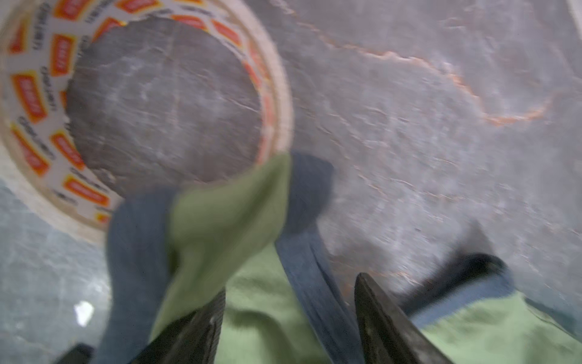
Question: Does hugging the right side of the frame give less or more clearance from the green cloth seen at column 498, row 331 than hugging the left side?
Answer: less

Question: Which direction in the camera image, right or left, would you advise sending the gripper so it ends up farther from the tape roll seen at column 49, row 29?
Answer: right

Question: To move the tape roll seen at column 49, row 29 farther from the middle of the picture, which way would it have to go, left or right?
Answer: left

